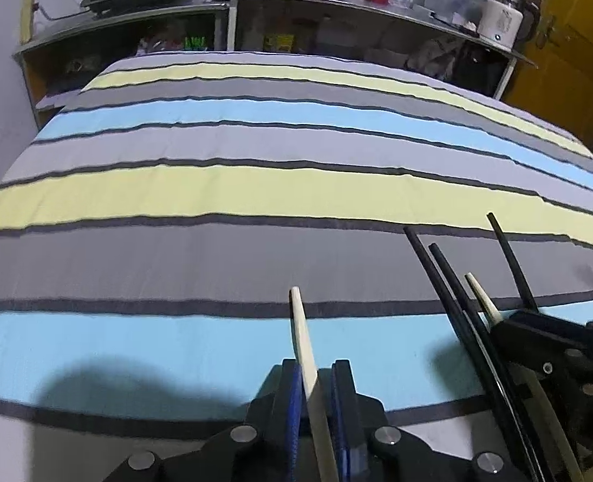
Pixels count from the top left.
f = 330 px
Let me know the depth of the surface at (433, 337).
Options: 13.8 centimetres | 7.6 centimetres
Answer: 13.8 centimetres
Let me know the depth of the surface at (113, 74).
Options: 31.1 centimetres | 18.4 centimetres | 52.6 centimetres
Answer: 31.1 centimetres
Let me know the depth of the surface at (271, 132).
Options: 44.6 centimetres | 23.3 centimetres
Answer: 23.3 centimetres
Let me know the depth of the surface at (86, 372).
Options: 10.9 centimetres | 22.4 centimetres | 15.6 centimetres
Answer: 10.9 centimetres
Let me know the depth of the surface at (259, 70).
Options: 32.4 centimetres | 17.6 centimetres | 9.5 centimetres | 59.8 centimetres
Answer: 32.4 centimetres
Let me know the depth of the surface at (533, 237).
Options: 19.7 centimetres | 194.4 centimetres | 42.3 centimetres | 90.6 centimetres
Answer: 19.7 centimetres
